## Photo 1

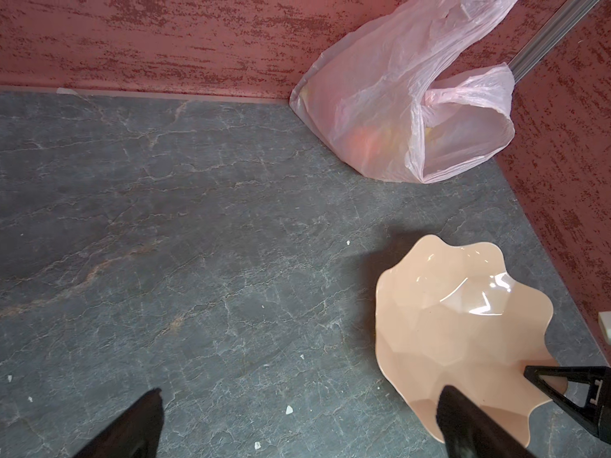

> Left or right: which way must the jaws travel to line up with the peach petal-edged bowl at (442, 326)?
right
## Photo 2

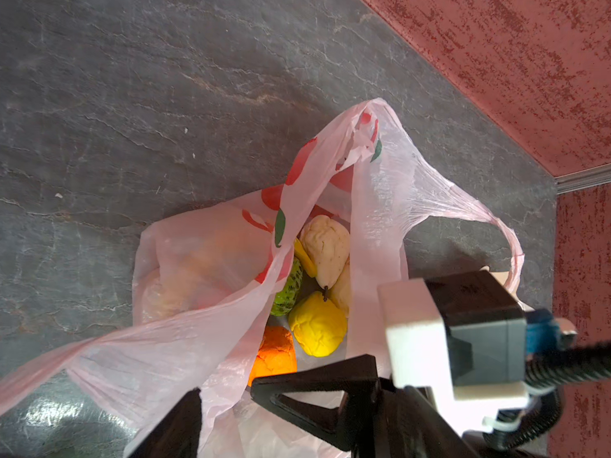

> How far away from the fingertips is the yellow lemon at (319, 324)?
240 millimetres
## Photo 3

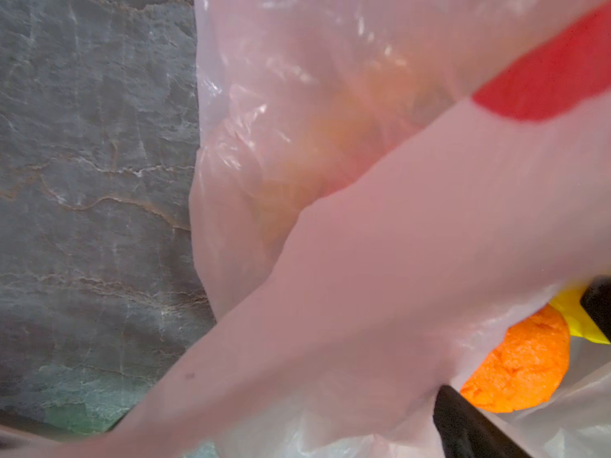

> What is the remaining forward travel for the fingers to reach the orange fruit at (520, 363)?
18 millimetres
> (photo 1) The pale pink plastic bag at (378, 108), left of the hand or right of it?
right
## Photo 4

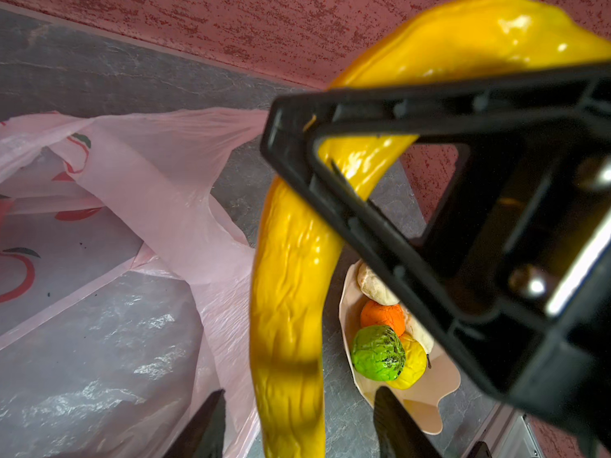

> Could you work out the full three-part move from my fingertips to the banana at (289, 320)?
3 millimetres to the left; 31 millimetres up; 5 millimetres forward
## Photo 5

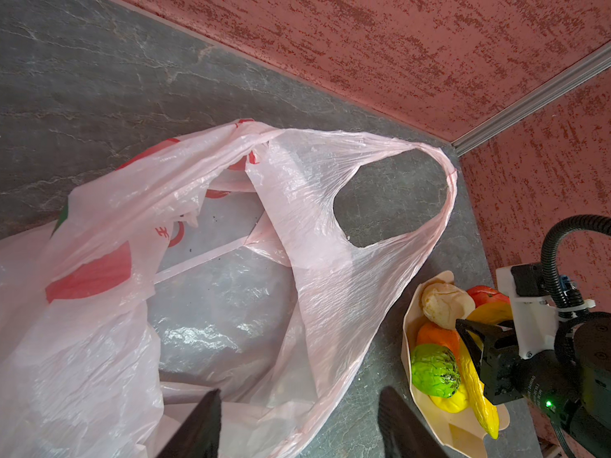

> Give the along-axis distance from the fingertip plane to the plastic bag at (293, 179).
208 millimetres
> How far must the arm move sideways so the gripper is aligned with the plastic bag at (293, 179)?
3 millimetres to the left
